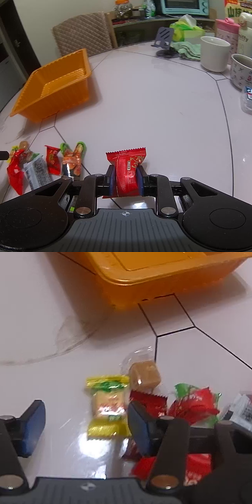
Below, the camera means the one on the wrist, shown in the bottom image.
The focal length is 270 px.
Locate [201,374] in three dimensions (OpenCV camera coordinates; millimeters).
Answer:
(68, -1, 233)

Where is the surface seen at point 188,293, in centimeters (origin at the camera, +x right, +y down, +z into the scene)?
(7.2, -9.1, 27.9)

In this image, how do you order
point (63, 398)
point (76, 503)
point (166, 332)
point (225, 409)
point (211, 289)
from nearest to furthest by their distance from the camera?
point (76, 503), point (63, 398), point (225, 409), point (166, 332), point (211, 289)

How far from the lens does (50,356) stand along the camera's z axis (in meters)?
0.214

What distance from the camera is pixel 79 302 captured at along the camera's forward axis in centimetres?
24.6

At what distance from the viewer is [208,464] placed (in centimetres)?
16.6

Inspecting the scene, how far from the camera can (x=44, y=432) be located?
0.610 ft

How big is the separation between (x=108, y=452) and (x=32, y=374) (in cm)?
8.6

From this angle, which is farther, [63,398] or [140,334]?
[140,334]

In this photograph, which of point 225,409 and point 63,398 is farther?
point 225,409

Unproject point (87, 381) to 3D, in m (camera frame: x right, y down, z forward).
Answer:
(-0.029, 0.003, 0.198)

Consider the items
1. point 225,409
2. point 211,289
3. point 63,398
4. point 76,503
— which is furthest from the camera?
point 211,289

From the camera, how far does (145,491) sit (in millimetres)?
64

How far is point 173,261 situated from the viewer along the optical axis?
298 millimetres

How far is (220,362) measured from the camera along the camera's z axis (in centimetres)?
24.3

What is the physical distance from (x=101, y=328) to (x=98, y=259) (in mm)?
70

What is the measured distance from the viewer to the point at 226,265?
252 mm

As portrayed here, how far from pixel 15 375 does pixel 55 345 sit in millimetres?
44

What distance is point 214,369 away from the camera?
238 millimetres

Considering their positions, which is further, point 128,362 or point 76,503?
point 128,362

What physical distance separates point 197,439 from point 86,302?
188mm

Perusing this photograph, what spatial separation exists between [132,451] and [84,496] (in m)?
0.121

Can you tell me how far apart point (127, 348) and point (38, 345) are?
77 millimetres
